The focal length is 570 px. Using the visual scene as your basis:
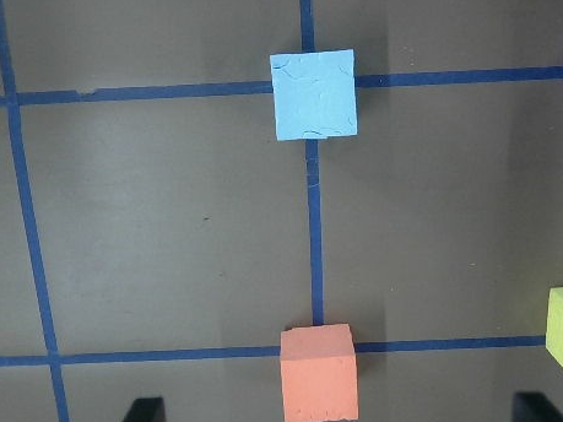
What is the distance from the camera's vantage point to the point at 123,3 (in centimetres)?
44.6

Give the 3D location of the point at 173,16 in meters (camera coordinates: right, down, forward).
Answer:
(-0.085, -0.153, 0.448)

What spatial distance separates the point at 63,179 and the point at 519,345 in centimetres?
42.9

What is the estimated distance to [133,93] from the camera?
18.31 inches

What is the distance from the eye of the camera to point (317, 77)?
0.40 meters

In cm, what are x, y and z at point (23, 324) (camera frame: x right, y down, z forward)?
(-23.4, 10.3, 52.4)

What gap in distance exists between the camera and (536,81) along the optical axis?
454mm

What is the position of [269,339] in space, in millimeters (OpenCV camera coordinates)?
(-11, 117, 522)

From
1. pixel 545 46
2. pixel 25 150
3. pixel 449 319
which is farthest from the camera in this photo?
pixel 449 319

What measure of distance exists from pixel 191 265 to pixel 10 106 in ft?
0.65

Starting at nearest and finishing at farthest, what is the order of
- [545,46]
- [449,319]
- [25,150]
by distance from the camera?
[545,46] → [25,150] → [449,319]

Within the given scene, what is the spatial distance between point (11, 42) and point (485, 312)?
46.0 cm

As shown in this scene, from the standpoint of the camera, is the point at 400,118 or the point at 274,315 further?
the point at 274,315

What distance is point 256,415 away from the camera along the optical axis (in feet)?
1.78

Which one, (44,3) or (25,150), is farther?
(25,150)

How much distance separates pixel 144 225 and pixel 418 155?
24.1 centimetres

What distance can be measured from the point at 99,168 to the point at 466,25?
0.32 metres

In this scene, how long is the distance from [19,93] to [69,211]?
0.10 metres

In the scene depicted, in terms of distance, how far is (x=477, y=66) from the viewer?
0.45 m

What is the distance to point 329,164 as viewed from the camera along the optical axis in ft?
1.56

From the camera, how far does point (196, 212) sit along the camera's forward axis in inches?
19.33

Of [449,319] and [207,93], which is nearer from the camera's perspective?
[207,93]

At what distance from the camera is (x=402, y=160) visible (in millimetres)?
474
